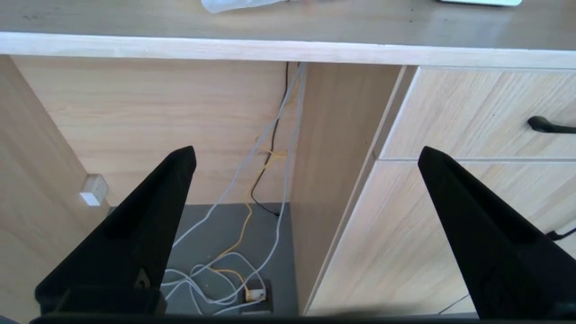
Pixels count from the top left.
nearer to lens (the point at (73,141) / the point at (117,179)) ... the point at (73,141)
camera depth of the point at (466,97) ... 309 millimetres
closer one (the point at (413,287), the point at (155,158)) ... the point at (413,287)
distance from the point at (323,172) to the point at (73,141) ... 821 millimetres
